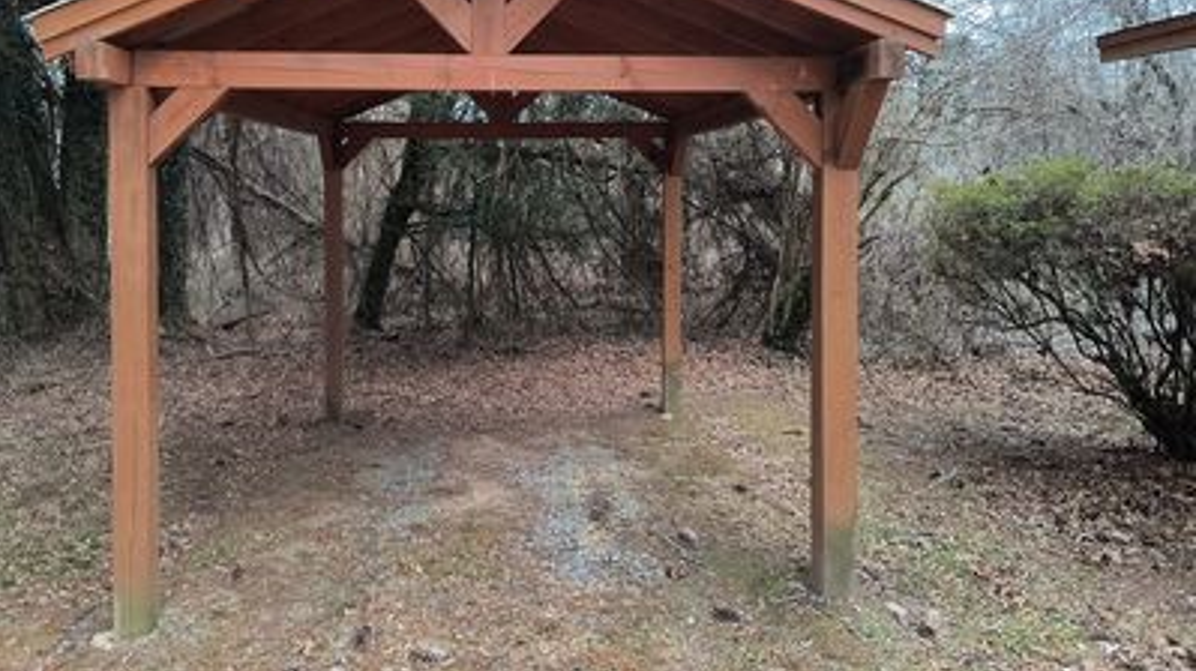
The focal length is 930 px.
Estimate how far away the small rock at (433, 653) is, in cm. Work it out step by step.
Edge pixels: (409, 650), (452, 657)
Real span: about 15.0 cm
Span in the image = sqrt((452 - 409)^2 + (657 - 650)^2) = 44 px
Depth = focal length * real span / span in the image = 930 * 15.0 / 44 = 317.0 cm
